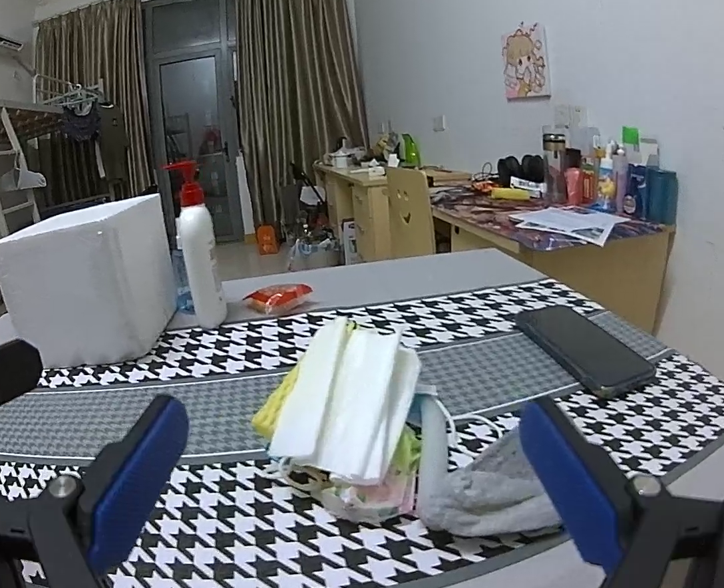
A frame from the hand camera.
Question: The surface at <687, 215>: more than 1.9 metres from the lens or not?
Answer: nope

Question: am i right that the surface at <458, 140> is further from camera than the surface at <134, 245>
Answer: yep

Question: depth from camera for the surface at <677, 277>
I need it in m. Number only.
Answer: 0.896

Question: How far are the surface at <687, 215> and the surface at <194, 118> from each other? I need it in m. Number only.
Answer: 3.994

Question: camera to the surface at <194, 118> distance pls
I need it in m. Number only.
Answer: 3.523

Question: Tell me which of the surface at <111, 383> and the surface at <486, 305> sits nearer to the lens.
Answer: surface at <111, 383>

